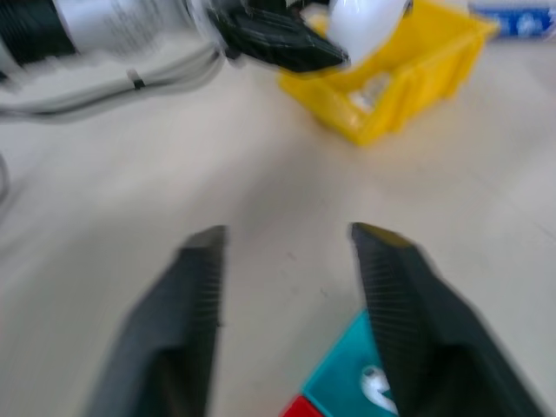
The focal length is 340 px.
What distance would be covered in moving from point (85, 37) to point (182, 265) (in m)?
0.214

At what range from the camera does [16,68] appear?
0.718 ft

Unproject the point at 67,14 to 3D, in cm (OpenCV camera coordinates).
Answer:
(-12.6, -11.9, 20.8)

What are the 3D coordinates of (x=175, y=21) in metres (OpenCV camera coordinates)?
(-0.064, -0.124, 0.226)

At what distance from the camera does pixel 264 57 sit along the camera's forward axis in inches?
6.91

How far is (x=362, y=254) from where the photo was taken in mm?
90

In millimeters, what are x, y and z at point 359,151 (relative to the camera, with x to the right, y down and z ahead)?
(84, -54, 331)

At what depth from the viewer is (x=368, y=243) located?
0.086m

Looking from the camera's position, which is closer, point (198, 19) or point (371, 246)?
point (371, 246)

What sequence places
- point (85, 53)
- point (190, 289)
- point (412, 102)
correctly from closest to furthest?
point (190, 289), point (85, 53), point (412, 102)

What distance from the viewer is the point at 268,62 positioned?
0.177m

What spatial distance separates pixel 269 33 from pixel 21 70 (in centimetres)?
17.5

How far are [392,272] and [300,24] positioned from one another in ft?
0.436

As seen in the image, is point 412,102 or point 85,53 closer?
point 85,53

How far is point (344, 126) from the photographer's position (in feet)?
1.057

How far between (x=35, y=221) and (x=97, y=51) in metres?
0.159

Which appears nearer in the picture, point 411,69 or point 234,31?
point 234,31

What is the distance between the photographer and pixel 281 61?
0.566ft

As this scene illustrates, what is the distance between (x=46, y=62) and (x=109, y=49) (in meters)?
0.040

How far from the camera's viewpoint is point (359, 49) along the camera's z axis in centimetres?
16.7

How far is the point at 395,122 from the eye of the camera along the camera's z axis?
32.3 centimetres

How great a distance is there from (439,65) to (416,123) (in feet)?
0.198

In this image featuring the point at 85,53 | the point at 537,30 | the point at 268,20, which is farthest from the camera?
the point at 537,30
